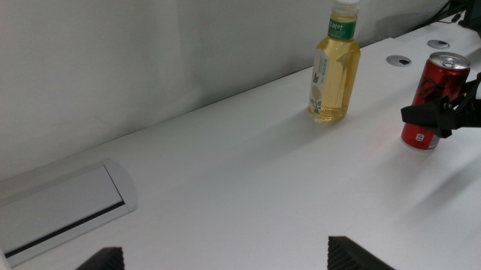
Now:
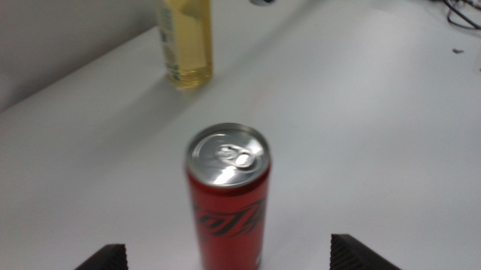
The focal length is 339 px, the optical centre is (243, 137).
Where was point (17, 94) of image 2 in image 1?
[201, 102]
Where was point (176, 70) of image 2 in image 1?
[318, 106]
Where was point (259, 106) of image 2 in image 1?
[380, 147]
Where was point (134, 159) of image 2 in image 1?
[276, 163]
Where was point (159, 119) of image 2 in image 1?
[298, 139]
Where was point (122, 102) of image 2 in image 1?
[272, 121]
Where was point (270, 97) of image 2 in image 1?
[391, 142]
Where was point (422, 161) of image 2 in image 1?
out of view
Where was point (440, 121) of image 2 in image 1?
out of view
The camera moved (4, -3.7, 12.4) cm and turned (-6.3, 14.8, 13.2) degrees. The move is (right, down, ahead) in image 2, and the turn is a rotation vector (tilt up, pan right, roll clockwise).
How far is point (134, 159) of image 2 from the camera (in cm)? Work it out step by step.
In image 1: (276, 163)
Lens distortion: small
With the camera's turn undone = (276, 163) rotated by (6.3, -14.8, -13.2) degrees = (189, 128)
Disparity in x = 189 − 134 = 55 px
Pixels from centre = 189 − 243 = -54 px
Depth = (focal length × move right − pixels from centre × move ahead) / disparity = (339 × 4 − (-54) × 12.4) / 55 = (1356 − (-669.6)) / 55 = 2025.6 / 55 = 36.8 cm
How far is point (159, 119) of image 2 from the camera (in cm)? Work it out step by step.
In image 1: (298, 139)
Lens distortion: small
With the camera's turn undone = (298, 139) rotated by (6.3, -14.8, -13.2) degrees = (205, 99)
Disparity in x = 205 − 159 = 46 px
Pixels from centre = 205 − 243 = -38 px
Depth = (focal length × move right − pixels from centre × move ahead) / disparity = (339 × 4 − (-38) × 12.4) / 46 = (1356 − (-471.2)) / 46 = 1827.2 / 46 = 39.7 cm
